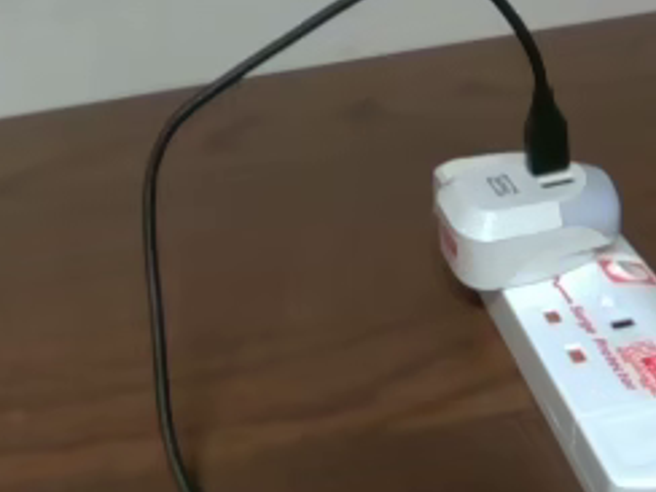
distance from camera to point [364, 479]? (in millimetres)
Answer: Point [364, 479] sits about 307 millimetres away.
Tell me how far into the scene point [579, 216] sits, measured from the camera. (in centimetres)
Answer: I'd estimate 34.7 centimetres.
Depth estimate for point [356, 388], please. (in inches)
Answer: Roughly 13.5 inches.
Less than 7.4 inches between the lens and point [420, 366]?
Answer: No
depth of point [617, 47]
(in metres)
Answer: The camera is 0.596 metres from point [617, 47].
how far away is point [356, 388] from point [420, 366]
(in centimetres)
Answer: 2.7 centimetres
